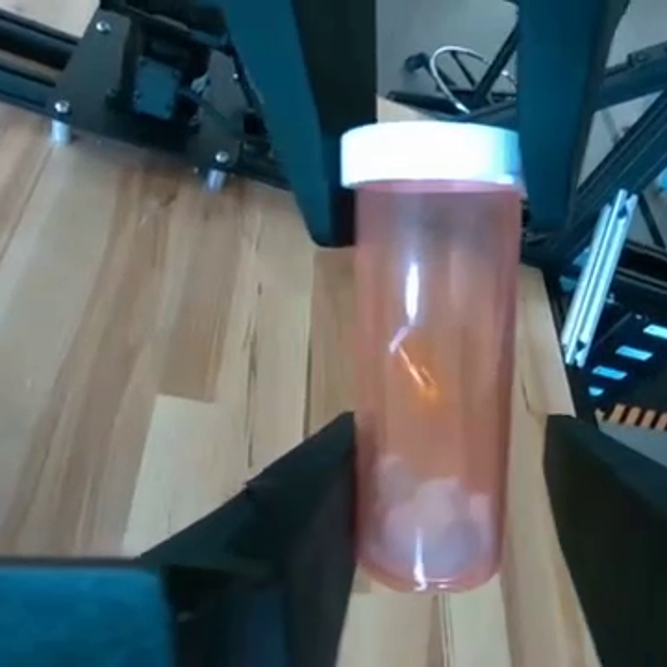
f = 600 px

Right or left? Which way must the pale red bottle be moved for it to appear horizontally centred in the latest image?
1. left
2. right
1
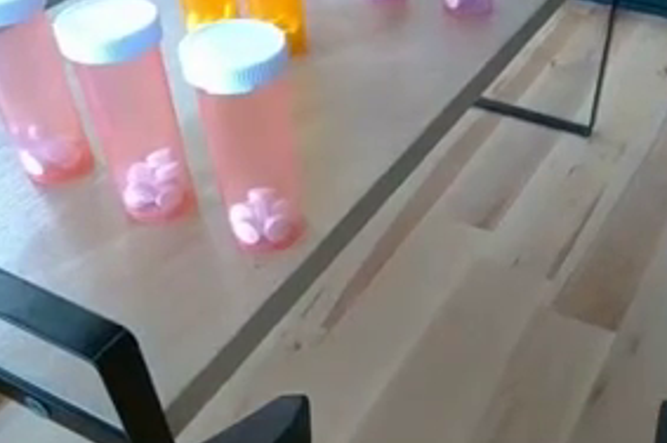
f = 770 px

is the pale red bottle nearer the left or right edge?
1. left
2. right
1
